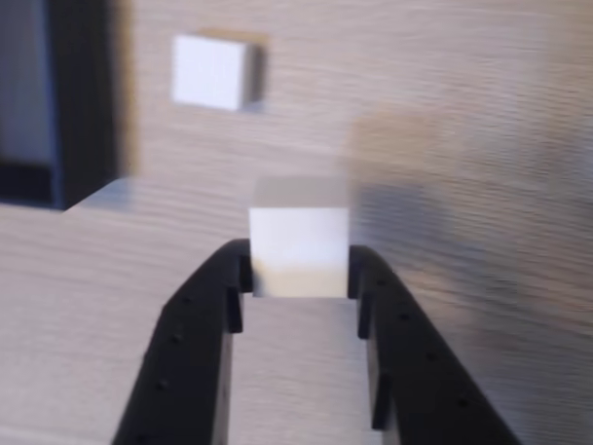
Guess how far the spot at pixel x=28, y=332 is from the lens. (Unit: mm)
About 248 millimetres from the camera.
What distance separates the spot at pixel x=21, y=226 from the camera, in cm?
Roughly 24.7 centimetres from the viewpoint.
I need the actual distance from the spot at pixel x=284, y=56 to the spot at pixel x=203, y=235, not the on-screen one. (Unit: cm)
About 12.4 centimetres, straight-line.
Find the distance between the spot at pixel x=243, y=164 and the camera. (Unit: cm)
About 22.0 centimetres from the camera.
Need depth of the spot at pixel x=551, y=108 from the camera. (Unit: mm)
Somewhere near 196 millimetres.
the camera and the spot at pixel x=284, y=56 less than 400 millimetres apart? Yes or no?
yes
